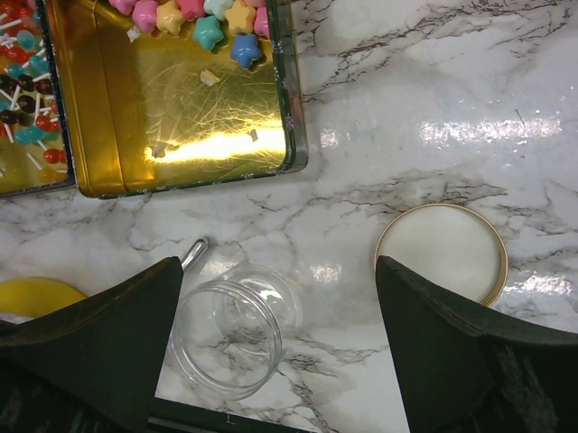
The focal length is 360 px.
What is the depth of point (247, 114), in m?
0.273
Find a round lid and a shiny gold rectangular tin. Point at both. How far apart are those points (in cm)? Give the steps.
Round lid: pixel (446, 243), depth ~ 24.7 cm
Shiny gold rectangular tin: pixel (151, 128), depth ~ 29.8 cm
Offset across the image ~ 24.5 cm
Depth offset = 29.8 - 24.7 = 5.1 cm
Total distance = sqrt(offset across the image**2 + depth offset**2) = sqrt(24.5**2 + 5.1**2) = 25.0 cm
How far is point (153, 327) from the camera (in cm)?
11.7
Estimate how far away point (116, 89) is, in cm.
30.1
